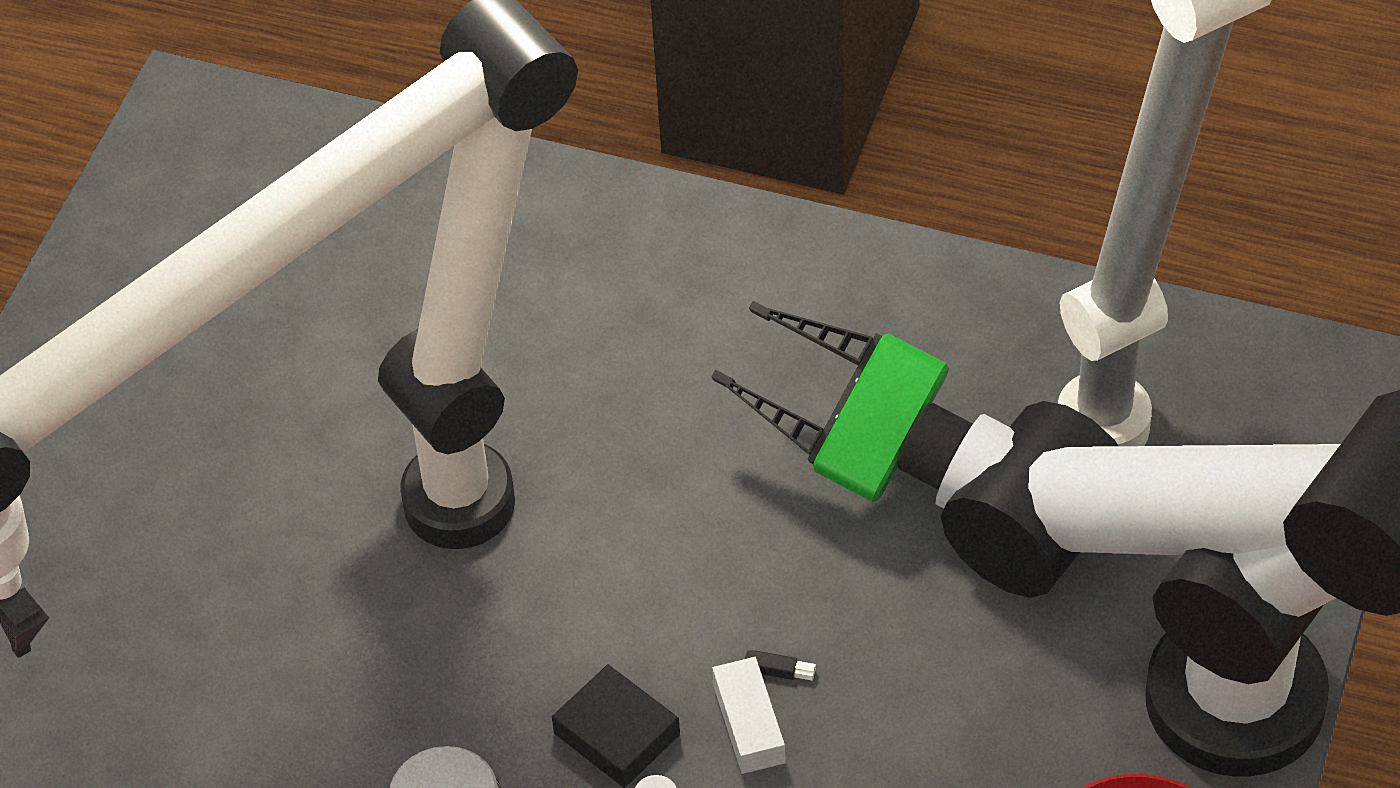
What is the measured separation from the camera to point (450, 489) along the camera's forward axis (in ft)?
9.181

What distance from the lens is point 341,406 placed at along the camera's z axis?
9.618ft

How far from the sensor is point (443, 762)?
100.59 inches

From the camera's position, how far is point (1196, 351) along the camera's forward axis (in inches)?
115.48

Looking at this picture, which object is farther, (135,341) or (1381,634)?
(1381,634)

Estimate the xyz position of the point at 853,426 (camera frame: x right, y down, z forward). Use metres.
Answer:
(0.124, 0.026, 2.777)

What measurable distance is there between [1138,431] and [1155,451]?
0.242 meters

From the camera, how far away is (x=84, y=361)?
2.412 metres

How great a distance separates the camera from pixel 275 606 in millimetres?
2810

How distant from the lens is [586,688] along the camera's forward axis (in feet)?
8.918

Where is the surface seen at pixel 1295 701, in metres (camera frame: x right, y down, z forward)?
(0.464, 0.240, 2.678)

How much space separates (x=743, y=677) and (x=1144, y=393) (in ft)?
1.411

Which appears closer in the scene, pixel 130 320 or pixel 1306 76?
pixel 130 320

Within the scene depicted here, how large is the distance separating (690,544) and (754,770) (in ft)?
0.733

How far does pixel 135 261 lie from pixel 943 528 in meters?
0.780

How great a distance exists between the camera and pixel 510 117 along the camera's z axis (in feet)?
8.186

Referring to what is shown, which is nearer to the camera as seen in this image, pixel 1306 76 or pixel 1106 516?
pixel 1106 516
